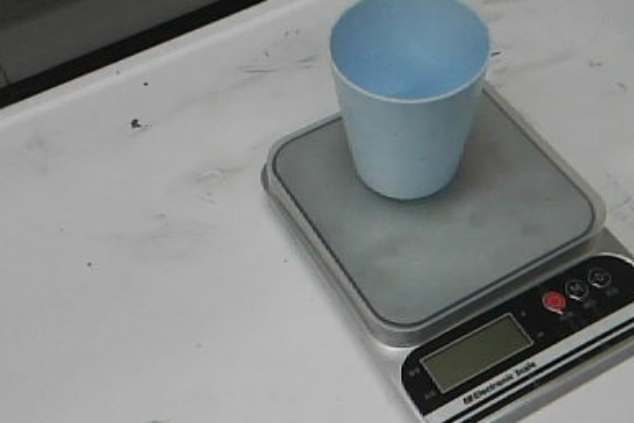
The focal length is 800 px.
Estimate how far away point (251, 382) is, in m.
0.413
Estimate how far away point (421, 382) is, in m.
0.387
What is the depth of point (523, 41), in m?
0.544
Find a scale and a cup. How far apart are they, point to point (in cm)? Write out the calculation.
Scale: at (495, 295), depth ~ 40.4 cm
Cup: at (407, 50), depth ~ 40.3 cm
Difference across the image ~ 13.1 cm
Depth difference = 40.4 - 40.3 = 0.1 cm
Distance = sqrt(difference across the image**2 + depth difference**2) = sqrt(13.1**2 + 0.1**2) = 13.1 cm
